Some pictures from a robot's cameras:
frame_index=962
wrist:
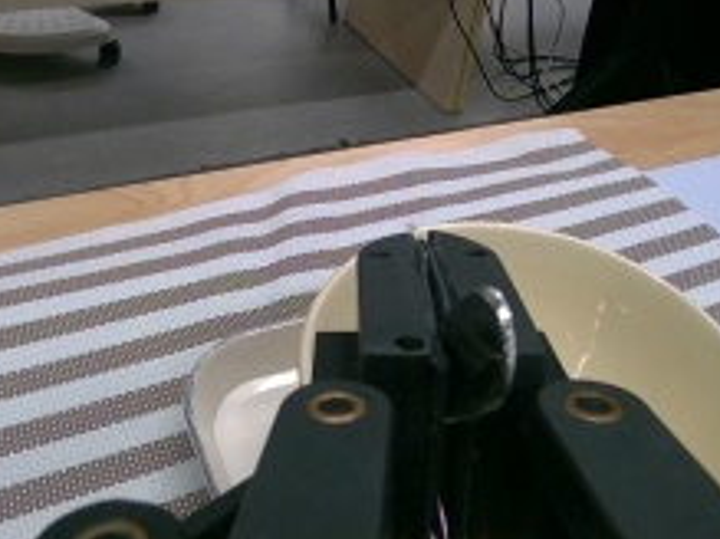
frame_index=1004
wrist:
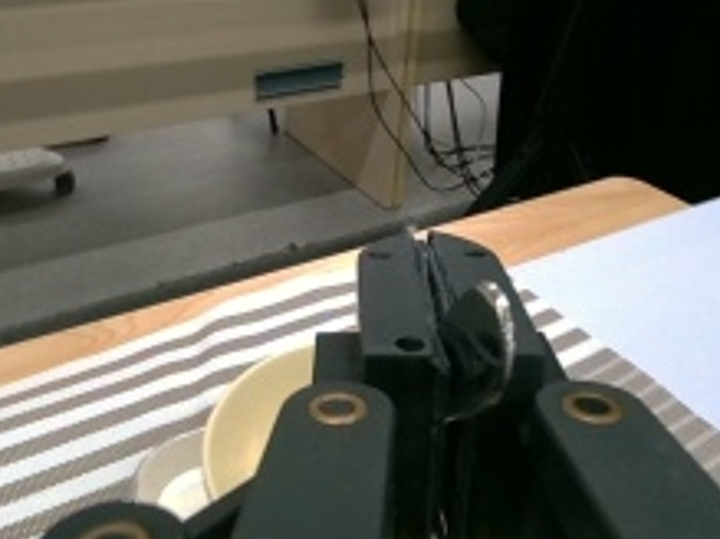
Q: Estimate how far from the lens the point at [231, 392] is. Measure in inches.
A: Looks like 11.1 inches.
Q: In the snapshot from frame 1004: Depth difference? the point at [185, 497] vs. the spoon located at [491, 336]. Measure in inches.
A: It's 9.2 inches farther away.
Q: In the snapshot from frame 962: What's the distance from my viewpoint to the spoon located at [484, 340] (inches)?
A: About 3.2 inches from the camera.
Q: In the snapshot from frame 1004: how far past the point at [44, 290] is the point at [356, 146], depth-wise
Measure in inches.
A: Approximately 16.5 inches.
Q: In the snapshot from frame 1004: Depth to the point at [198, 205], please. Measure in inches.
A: Looks like 70.3 inches.
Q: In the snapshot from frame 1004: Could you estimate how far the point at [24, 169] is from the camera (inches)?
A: Close to 65.3 inches.
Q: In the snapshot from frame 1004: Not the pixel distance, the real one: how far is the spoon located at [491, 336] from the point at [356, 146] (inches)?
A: I'd say 71.3 inches.
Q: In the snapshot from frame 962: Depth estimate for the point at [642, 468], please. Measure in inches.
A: Roughly 2.5 inches from the viewpoint.
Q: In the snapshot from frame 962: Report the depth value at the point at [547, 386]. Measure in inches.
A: About 3.1 inches from the camera.
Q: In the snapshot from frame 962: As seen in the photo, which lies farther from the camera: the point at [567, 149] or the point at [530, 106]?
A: The point at [530, 106] lies farther out.
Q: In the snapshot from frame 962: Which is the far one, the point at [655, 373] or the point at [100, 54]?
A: The more distant is the point at [100, 54].
